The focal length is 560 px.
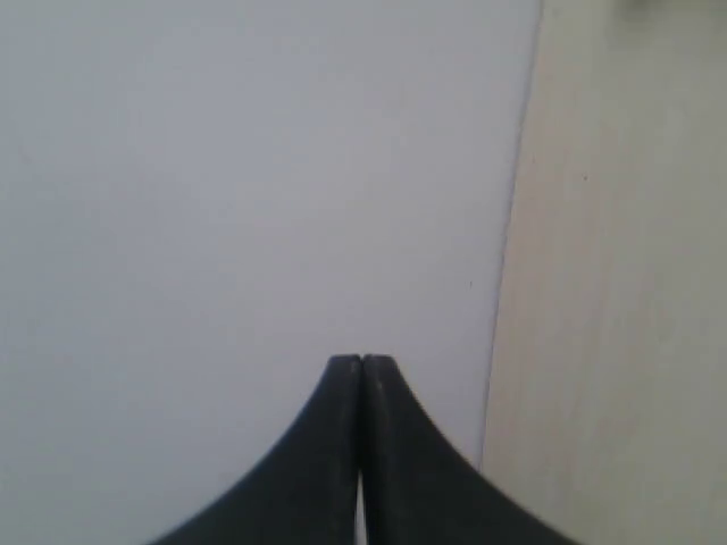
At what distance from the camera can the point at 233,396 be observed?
1.271 feet

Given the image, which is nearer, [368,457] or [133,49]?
[368,457]

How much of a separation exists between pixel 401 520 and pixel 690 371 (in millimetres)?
391

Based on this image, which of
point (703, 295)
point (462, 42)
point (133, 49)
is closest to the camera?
point (133, 49)

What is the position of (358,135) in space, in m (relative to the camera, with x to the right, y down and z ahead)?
(-0.002, -0.075, 0.377)

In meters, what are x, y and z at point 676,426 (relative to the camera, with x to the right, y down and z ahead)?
(0.223, 0.127, 0.400)

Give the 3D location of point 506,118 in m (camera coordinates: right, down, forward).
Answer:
(0.117, -0.104, 0.453)

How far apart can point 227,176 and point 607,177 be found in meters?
0.269

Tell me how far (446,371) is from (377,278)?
143mm

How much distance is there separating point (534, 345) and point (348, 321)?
0.186 m

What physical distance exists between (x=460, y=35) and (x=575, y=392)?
30.3 centimetres

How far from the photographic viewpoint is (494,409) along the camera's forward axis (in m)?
0.570

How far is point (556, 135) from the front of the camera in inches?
17.38

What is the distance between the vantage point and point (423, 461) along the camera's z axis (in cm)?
7.7

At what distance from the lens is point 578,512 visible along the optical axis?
50.0cm

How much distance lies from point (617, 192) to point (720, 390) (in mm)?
146

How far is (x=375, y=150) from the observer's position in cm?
38.9

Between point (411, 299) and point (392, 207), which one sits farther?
point (411, 299)

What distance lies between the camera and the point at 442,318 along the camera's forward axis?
19.28 inches

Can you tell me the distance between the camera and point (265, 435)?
41.5cm

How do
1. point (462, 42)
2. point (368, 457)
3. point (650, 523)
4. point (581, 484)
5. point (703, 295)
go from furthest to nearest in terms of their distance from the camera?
point (581, 484)
point (650, 523)
point (462, 42)
point (703, 295)
point (368, 457)

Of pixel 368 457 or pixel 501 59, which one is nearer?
pixel 368 457

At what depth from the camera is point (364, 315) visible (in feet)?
1.426
